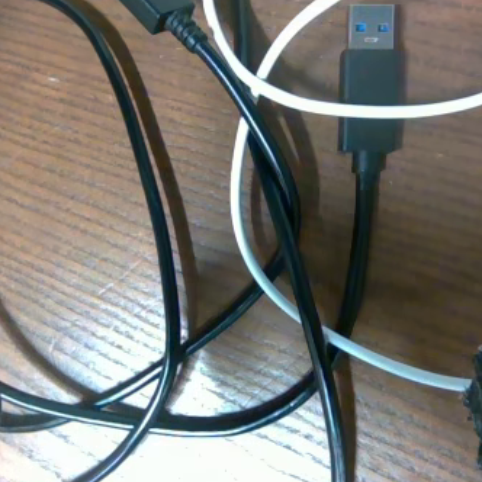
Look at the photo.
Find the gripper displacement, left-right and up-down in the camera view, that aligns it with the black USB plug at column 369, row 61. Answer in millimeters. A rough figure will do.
right: 39; up: 62
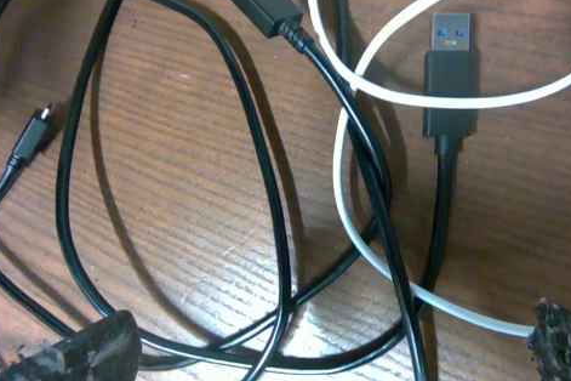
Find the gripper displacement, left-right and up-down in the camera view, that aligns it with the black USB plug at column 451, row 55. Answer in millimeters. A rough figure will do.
right: 39; up: 64
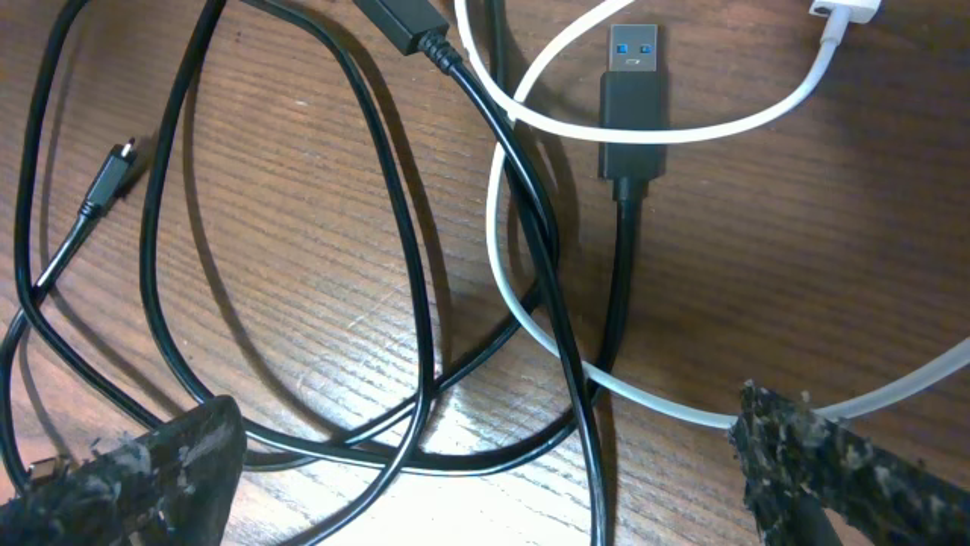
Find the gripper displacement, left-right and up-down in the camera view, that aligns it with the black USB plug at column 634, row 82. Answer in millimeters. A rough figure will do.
right: 39; up: 63
